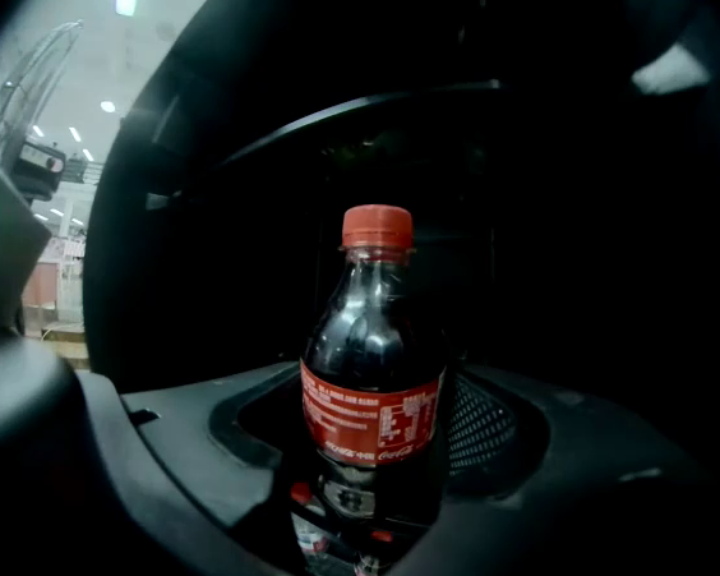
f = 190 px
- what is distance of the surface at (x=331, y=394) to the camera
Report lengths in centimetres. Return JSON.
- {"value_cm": 6.1}
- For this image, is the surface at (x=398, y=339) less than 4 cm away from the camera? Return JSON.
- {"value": false}
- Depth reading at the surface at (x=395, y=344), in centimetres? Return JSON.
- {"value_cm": 6.2}
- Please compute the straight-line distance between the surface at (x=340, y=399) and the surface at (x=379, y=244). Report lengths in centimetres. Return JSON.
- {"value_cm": 5.5}
